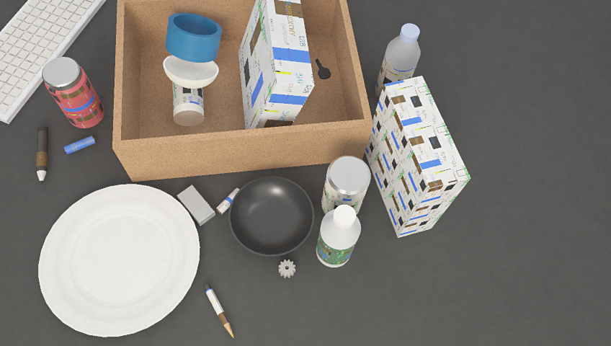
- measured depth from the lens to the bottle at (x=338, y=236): 72.3 centimetres
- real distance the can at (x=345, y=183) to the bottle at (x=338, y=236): 8.5 centimetres
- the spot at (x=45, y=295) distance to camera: 77.7 centimetres
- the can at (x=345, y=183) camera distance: 76.5 centimetres
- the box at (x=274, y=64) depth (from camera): 76.1 centimetres
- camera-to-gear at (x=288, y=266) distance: 81.9 centimetres
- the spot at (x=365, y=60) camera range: 101.8 centimetres
